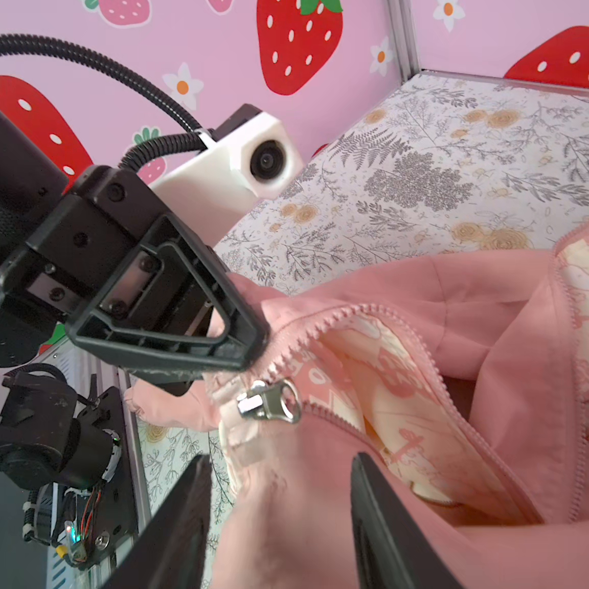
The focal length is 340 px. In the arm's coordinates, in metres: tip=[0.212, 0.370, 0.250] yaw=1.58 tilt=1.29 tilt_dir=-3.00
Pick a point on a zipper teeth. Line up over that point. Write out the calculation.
Zipper teeth: at (372, 309)
Where the gripper would land: (411, 581)
Error right in the picture ≈ 0.035 m, after correcting for the viewing angle (in raw pixels, the point is left of the landing spot)
Error up in the picture ≈ 0.047 m
Picture right, in the arm's axes = (cos(yaw), sin(yaw)) = (cos(1.58), sin(1.58)) = (-0.009, 1.000)
Picture up, in the arm's axes = (-sin(yaw), cos(yaw)) = (-1.000, -0.009)
Move = error right · picture right + error up · picture up = 0.035 · (-0.009, 1.000) + 0.047 · (-1.000, -0.009) = (-0.047, 0.035) m
Goal = tip + move = (0.212, 0.370) + (-0.047, 0.035) = (0.165, 0.405) m
Distance to move = √((-0.047)² + 0.035²) = 0.059 m
Lined up to begin with (within 0.02 m)? 0.059 ≥ 0.02, so no
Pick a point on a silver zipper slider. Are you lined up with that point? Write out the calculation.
Silver zipper slider: at (280, 392)
Where the gripper would land: (411, 581)
Error right in the picture ≈ 0.003 m
Error up in the picture ≈ 0.022 m
Picture right, in the arm's axes = (cos(yaw), sin(yaw)) = (cos(1.58), sin(1.58)) = (-0.009, 1.000)
Picture up, in the arm's axes = (-sin(yaw), cos(yaw)) = (-1.000, -0.009)
Move = error right · picture right + error up · picture up = 0.003 · (-0.009, 1.000) + 0.022 · (-1.000, -0.009) = (-0.022, 0.003) m
Goal = tip + move = (0.212, 0.370) + (-0.022, 0.003) = (0.190, 0.373) m
Distance to move = √((-0.022)² + 0.003²) = 0.022 m
Lined up (within 0.02 m)? 0.022 ≥ 0.02, so no
